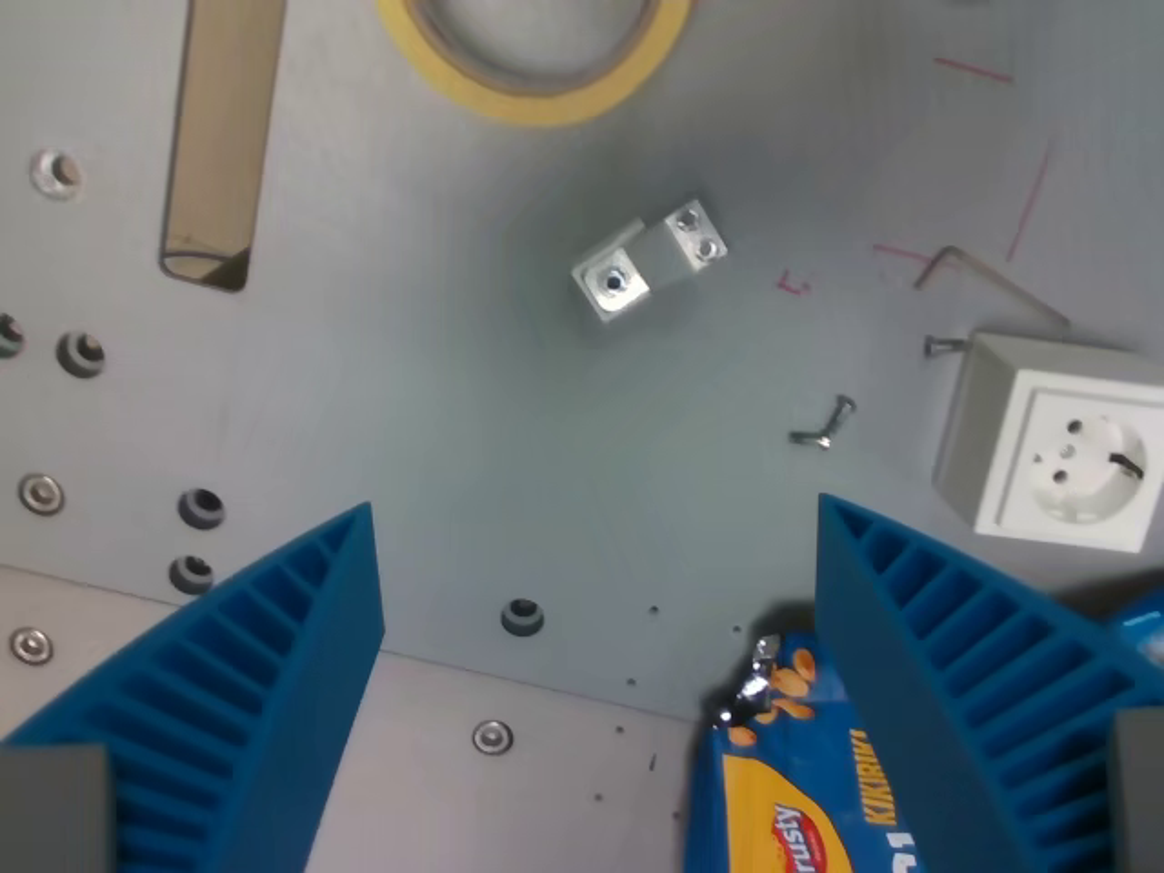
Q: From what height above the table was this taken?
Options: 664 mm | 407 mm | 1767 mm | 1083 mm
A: 407 mm
